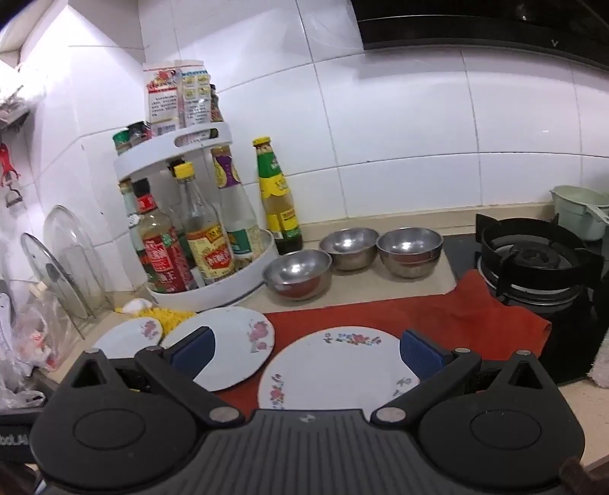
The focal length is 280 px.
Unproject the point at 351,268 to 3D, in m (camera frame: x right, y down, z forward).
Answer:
(0.077, 0.006, 0.480)

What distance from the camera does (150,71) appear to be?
0.30 meters

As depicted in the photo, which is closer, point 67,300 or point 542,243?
point 542,243

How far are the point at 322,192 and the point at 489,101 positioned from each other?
435 millimetres

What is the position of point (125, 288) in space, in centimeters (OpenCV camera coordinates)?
(-42.1, 5.6, 56.2)

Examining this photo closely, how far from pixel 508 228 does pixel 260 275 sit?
46.1 centimetres

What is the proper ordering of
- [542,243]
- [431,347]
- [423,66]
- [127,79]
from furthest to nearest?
[127,79] > [423,66] > [542,243] > [431,347]

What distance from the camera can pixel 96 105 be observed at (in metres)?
0.42

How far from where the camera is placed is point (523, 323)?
0.24 metres

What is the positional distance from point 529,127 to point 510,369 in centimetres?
63.9

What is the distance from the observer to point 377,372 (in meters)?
0.28

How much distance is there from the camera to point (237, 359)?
1.133ft

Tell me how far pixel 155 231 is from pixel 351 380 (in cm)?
36.8

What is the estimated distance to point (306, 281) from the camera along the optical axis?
1.338 ft

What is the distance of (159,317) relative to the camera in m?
0.46

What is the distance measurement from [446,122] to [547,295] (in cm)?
39.2

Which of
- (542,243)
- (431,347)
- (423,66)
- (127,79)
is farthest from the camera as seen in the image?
(127,79)

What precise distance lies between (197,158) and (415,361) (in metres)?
0.56

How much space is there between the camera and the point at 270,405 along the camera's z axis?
0.868ft

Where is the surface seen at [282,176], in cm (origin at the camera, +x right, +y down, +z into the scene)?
(-5.1, -18.1, 56.7)

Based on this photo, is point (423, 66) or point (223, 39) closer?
point (423, 66)

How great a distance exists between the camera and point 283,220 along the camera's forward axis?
59.2cm

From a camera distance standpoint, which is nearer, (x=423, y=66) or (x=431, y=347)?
(x=431, y=347)
